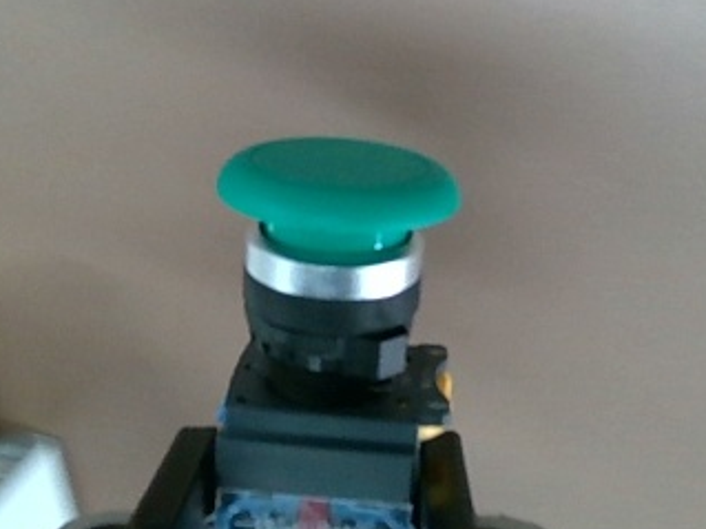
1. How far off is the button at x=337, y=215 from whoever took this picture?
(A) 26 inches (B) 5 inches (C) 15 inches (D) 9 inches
(B) 5 inches
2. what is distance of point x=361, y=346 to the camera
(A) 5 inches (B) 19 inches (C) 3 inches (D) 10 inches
(A) 5 inches
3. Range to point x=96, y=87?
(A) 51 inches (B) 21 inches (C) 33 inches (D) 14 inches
(D) 14 inches
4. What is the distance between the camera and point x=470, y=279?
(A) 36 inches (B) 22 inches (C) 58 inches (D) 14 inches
(D) 14 inches
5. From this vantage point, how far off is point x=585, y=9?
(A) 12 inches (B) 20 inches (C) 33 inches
(A) 12 inches
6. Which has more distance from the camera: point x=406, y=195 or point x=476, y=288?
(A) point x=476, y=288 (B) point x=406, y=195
(A) point x=476, y=288
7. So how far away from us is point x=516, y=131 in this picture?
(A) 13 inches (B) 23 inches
(A) 13 inches
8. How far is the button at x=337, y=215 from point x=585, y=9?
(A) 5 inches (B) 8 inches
(B) 8 inches
